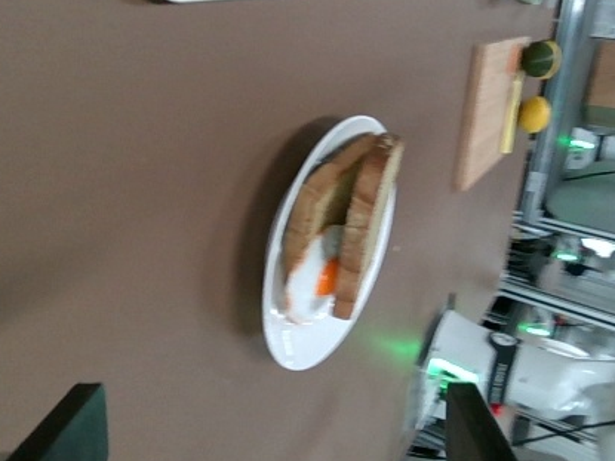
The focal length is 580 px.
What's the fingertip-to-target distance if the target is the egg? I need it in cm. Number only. 29.3
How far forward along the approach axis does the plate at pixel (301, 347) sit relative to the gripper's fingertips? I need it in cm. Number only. 32.3
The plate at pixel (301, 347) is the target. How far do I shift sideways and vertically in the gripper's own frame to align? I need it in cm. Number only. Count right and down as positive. [-0.1, 11.4]
